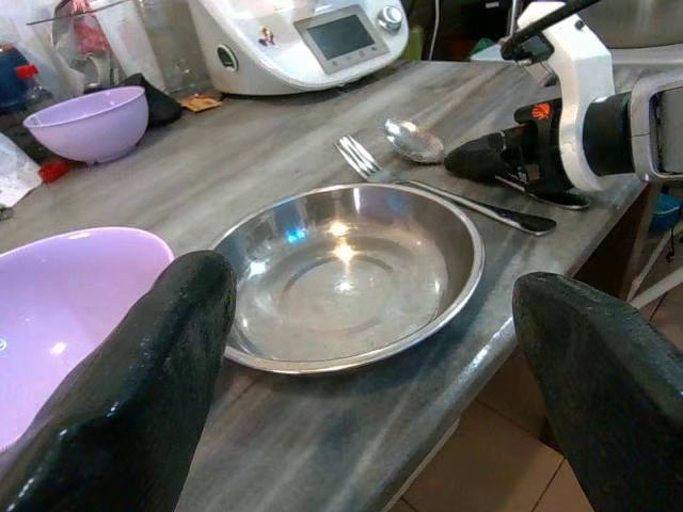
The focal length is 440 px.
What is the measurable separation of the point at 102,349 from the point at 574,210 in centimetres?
29.6

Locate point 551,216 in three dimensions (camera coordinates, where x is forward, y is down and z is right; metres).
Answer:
(0.289, -0.023, 0.136)

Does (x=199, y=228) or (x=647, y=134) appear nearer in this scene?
(x=647, y=134)

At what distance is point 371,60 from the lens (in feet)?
2.019

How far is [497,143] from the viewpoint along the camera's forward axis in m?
0.308

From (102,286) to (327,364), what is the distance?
0.136 metres

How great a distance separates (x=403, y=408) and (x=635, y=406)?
0.141 metres

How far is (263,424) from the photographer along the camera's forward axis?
19.6cm

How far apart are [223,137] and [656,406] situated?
0.543m

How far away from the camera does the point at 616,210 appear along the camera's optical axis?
0.287 metres

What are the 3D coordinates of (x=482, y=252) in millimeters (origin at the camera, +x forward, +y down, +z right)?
(223, 1, 70)

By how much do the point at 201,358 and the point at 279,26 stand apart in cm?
58.7

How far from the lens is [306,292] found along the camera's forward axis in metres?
0.260

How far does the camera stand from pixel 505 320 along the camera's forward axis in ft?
0.737

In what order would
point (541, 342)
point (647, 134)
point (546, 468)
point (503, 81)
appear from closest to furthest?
point (541, 342), point (647, 134), point (503, 81), point (546, 468)

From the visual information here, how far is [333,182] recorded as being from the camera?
0.379 metres

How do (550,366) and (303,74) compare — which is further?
(303,74)

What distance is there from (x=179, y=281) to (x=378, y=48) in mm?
626

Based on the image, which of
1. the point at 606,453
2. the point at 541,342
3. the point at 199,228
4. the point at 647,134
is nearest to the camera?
the point at 606,453

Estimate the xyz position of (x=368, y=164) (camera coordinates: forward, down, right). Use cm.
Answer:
(39.3, -7.8, 1.9)

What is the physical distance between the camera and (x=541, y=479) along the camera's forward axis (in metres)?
0.833

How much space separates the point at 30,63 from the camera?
0.569 m

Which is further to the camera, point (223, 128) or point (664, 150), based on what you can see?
point (223, 128)
